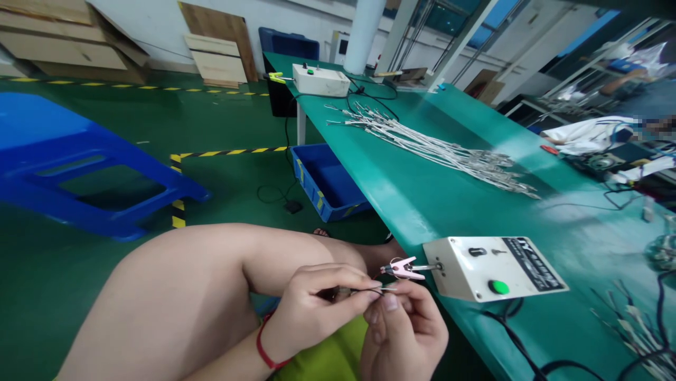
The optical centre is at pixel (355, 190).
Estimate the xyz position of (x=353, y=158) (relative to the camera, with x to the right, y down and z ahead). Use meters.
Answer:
(-0.004, -0.097, 0.374)

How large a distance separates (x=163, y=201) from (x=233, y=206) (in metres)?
0.267

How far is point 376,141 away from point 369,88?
480 millimetres

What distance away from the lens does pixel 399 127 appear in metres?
0.483

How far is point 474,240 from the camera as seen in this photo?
236 millimetres

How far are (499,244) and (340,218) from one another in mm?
817

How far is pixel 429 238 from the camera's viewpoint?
0.922 ft

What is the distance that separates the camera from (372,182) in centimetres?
34.3

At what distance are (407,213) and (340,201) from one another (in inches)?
31.03

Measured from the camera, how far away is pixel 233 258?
0.236m

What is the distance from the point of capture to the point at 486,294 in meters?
0.187

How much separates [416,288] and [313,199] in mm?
878

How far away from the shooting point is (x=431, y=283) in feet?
0.784

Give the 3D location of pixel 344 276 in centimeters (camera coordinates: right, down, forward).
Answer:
(-1.1, 11.7, 16.9)

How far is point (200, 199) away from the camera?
0.906 metres

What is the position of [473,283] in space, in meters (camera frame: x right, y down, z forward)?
(0.137, 0.142, 0.191)

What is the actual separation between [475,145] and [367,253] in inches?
42.74

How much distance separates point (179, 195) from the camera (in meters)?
0.798
